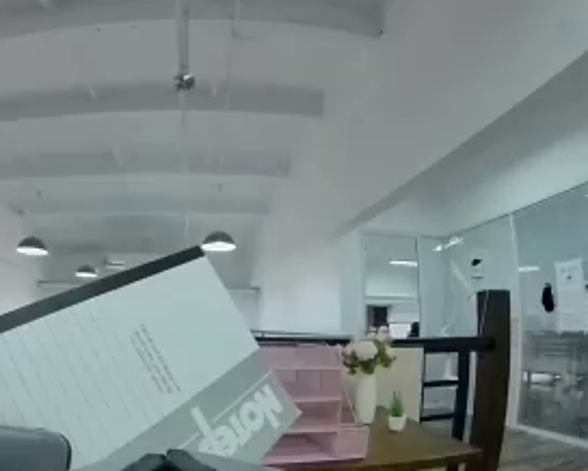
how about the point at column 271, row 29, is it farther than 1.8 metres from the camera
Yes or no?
Yes.
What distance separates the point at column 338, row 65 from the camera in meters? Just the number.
3.48
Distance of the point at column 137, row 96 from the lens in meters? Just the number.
3.45
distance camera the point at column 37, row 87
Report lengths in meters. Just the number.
2.80
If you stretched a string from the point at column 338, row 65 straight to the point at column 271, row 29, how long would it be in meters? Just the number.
0.91
